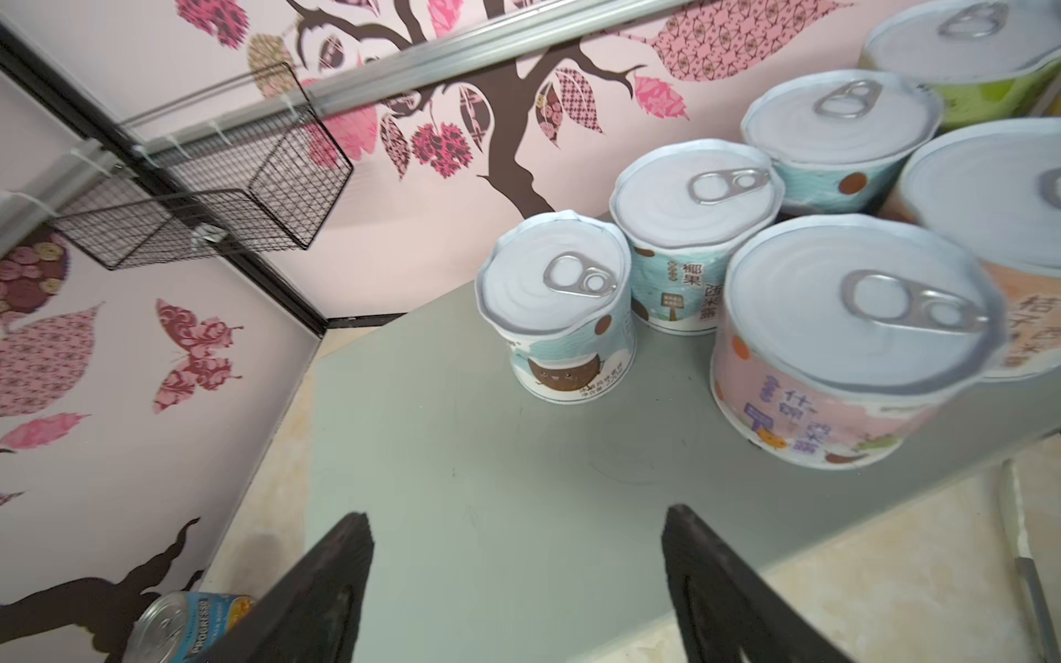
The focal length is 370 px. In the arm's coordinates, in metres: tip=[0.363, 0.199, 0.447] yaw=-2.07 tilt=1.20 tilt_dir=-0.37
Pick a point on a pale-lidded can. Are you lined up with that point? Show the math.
Pale-lidded can: at (554, 274)
Spot straight below the gripper: (575, 576)
Offset right in the image ≈ 0.014 m (measured parallel to the ground, though from here the point appears left of the landing spot)
Offset up in the image ≈ 0.103 m
Image right, in the arm's axes = (cos(yaw), sin(yaw)) = (cos(-2.07), sin(-2.07)) = (-0.479, -0.878)
Image up, in the arm's axes = (-sin(yaw), cos(yaw)) = (0.878, -0.479)
Move = offset right × image right + offset up × image up = 0.014 × (-0.479, -0.878) + 0.103 × (0.878, -0.479) = (0.084, -0.062) m
Goal = tip + move = (0.363, 0.199) + (0.084, -0.062) = (0.447, 0.137) m
Length of the move = √(0.084² + (-0.062)²) = 0.104 m
Lined up (within 0.02 m)? 0.104 ≥ 0.02, so no
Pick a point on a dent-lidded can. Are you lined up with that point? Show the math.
Dent-lidded can: at (702, 191)
Spot straight below the gripper: (575, 576)
Offset right in the image ≈ 0.088 m
Offset up in the image ≈ 0.132 m
Image right, in the arm's axes = (cos(yaw), sin(yaw)) = (cos(-2.07), sin(-2.07)) = (-0.479, -0.878)
Image up, in the arm's axes = (-sin(yaw), cos(yaw)) = (0.878, -0.479)
Move = offset right × image right + offset up × image up = 0.088 × (-0.479, -0.878) + 0.132 × (0.878, -0.479) = (0.074, -0.140) m
Goal = tip + move = (0.363, 0.199) + (0.074, -0.140) = (0.437, 0.059) m
Length of the move = √(0.074² + (-0.140)²) = 0.158 m
Lined up (within 0.02 m)? 0.158 ≥ 0.02, so no
